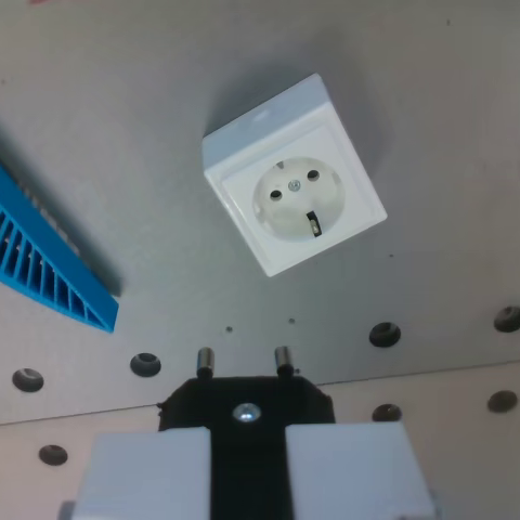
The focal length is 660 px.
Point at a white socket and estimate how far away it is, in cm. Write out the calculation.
Pixel: (284, 168)
Edge pixels: (254, 109), (324, 250)
Apparent span = √((324 - 254)² + (250 - 109)²) = 157 px
True span ≈ 7.2 cm
Distance = focal length · true span / apparent span = 660 · 7.2 / 157 = 30.3 cm
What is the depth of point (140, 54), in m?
0.30
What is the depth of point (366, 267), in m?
0.35
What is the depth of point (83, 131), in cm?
31.8
